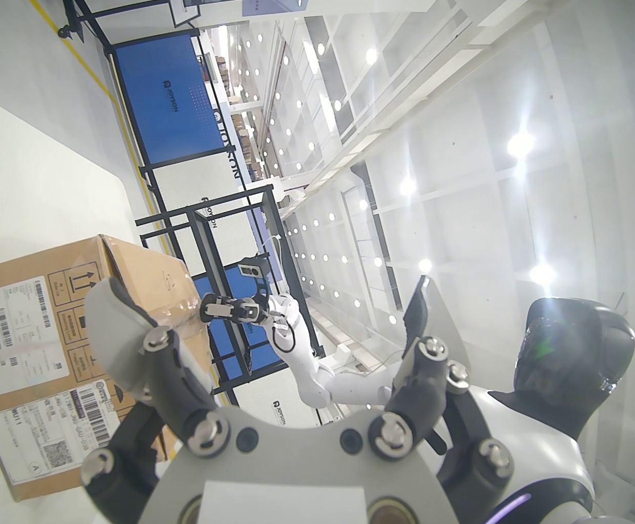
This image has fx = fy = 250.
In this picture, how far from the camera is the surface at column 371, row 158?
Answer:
547.1 centimetres
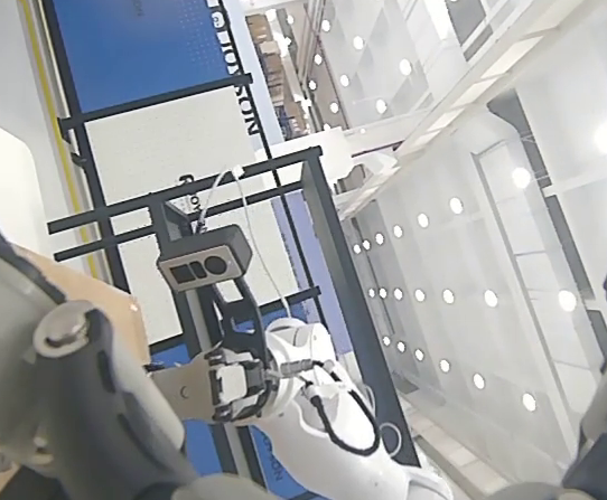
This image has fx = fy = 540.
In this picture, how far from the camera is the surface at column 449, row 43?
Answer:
543.0 centimetres
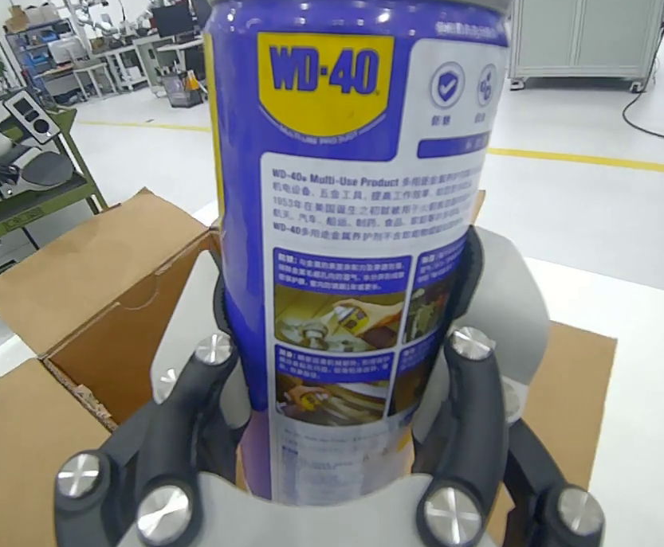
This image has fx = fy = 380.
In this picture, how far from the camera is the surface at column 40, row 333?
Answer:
36.6 centimetres
